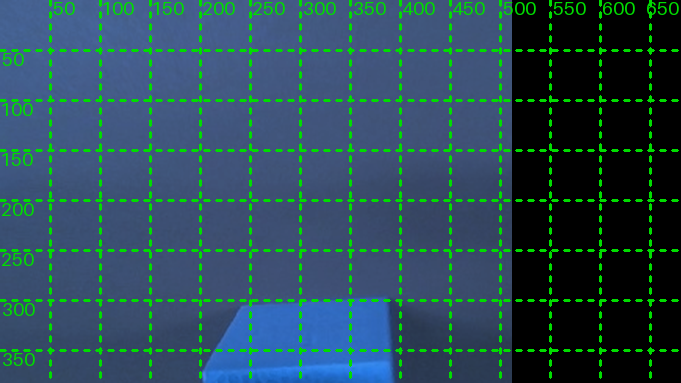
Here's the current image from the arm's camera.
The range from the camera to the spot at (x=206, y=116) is 239 millimeters.
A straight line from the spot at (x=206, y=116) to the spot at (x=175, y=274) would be 66 millimeters long.
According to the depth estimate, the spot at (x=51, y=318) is 266 millimeters from the camera.
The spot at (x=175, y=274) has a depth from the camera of 252 millimeters.
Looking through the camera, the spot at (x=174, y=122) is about 242 millimeters away.
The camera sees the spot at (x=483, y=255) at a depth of 227 millimeters.
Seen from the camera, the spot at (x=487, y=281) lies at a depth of 228 millimeters.
